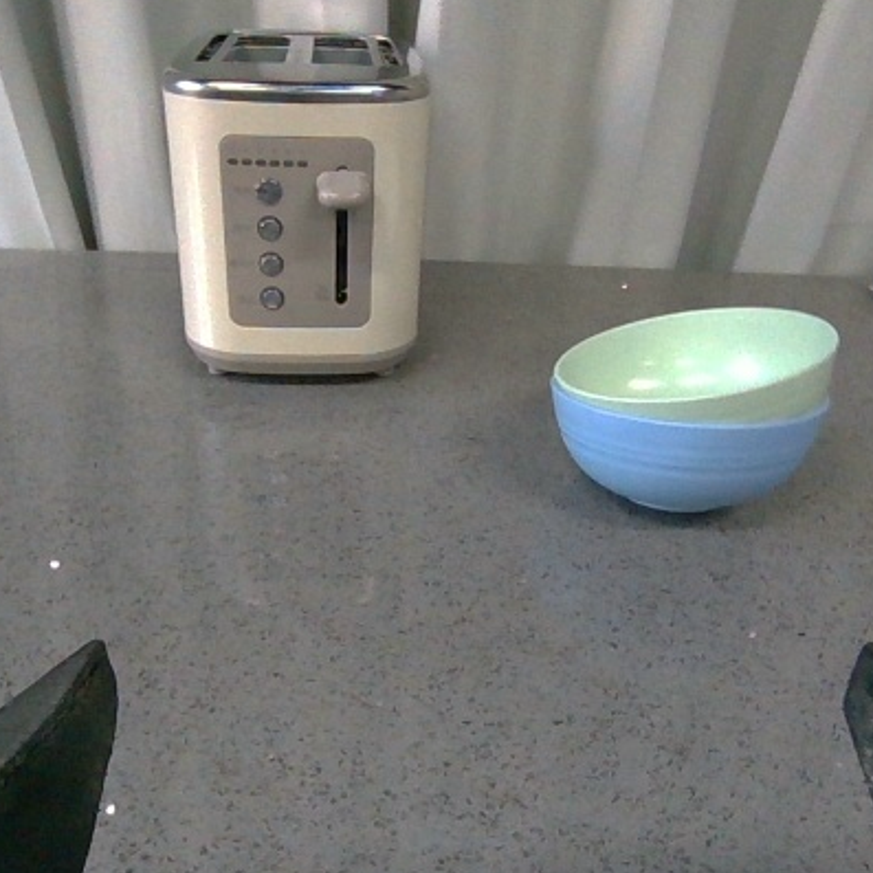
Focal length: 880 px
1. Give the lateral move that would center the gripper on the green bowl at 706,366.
Right: 0.170 m.
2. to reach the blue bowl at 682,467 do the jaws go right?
Yes.
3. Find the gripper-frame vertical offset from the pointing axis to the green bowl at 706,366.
Down: 0.117 m.
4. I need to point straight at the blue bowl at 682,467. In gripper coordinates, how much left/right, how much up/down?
Right: 0.125 m; down: 0.121 m.
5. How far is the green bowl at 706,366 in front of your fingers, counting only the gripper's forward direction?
0.385 m.
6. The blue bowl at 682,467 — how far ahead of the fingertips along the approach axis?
0.273 m.
